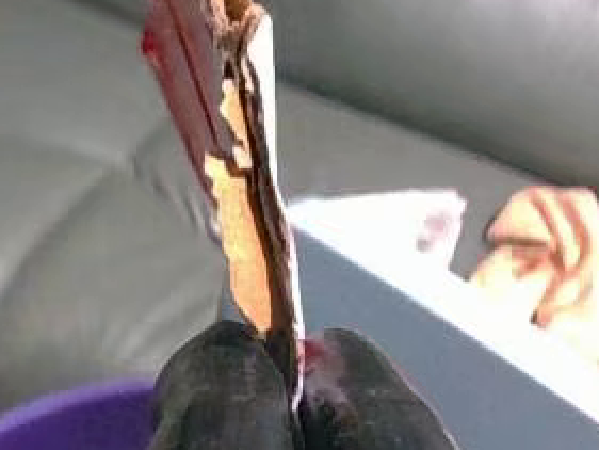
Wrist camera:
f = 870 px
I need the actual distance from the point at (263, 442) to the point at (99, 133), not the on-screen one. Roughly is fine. 72 centimetres
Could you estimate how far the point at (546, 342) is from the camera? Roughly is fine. 37 centimetres
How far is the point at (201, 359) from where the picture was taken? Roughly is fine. 8 centimetres
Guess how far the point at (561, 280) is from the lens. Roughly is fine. 74 centimetres
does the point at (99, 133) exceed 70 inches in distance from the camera No
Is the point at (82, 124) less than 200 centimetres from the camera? Yes
